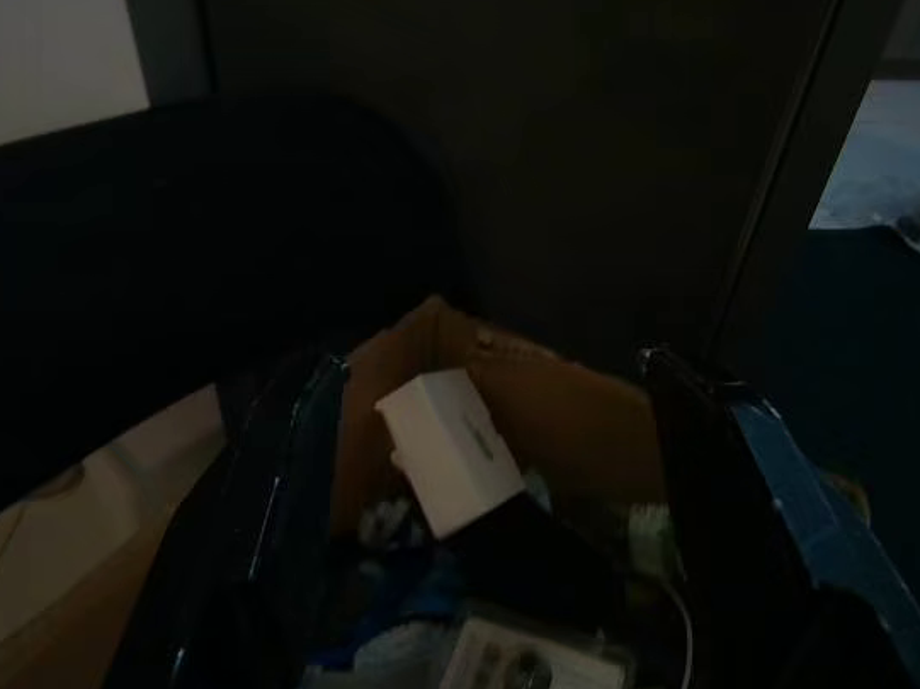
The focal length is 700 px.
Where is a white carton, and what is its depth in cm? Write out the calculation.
Location: (453, 451)
Endpoints: (410, 381), (484, 514)
Size in pixels = sqrt((484 - 410)^2 + (514 - 381)^2) = 152 px
Real size ≈ 10.6 cm
Distance = focal length * real size / size in pixels = 700 * 10.6 / 152 = 48.8 cm
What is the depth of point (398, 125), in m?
0.60
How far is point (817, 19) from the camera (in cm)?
56.2
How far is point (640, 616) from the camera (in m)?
0.44
